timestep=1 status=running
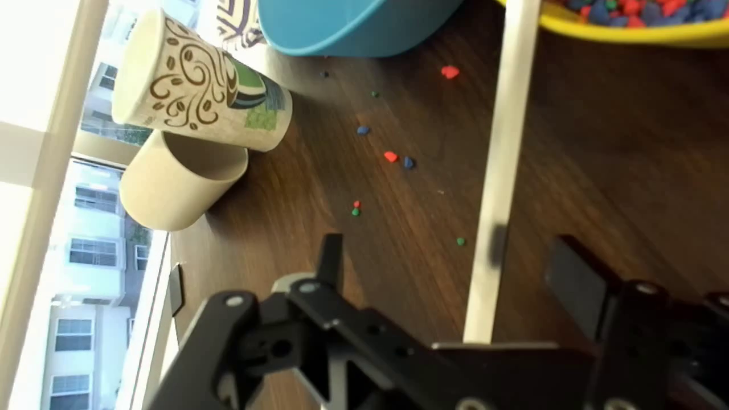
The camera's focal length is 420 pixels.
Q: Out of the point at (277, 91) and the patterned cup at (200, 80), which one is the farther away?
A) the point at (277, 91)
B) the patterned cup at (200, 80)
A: A
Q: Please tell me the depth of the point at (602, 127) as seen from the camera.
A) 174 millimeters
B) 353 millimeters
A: A
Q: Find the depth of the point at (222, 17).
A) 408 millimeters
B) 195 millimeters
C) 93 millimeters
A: A
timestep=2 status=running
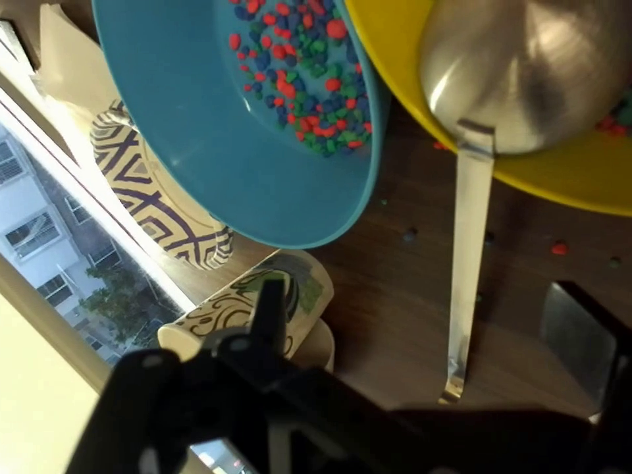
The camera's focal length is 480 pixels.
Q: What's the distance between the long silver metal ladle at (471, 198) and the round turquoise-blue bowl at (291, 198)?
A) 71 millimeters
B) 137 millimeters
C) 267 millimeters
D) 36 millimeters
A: B
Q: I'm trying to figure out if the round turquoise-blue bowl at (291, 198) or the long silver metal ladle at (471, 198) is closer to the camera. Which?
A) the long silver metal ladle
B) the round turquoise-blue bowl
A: A
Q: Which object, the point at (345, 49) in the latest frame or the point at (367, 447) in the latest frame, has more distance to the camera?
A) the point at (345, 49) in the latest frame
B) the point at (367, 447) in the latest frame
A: A
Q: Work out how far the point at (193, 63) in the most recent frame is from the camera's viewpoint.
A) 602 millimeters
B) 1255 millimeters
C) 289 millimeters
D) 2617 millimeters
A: C
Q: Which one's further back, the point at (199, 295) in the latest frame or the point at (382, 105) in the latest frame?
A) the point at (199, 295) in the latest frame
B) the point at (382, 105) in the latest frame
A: A
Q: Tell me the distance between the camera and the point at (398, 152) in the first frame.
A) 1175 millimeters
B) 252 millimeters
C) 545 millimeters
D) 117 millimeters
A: B
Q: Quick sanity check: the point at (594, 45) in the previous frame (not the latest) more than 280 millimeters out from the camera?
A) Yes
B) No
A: B
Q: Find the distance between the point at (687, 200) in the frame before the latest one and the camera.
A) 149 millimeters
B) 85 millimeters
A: A
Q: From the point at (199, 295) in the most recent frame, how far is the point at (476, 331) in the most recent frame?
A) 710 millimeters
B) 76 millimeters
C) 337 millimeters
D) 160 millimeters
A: C
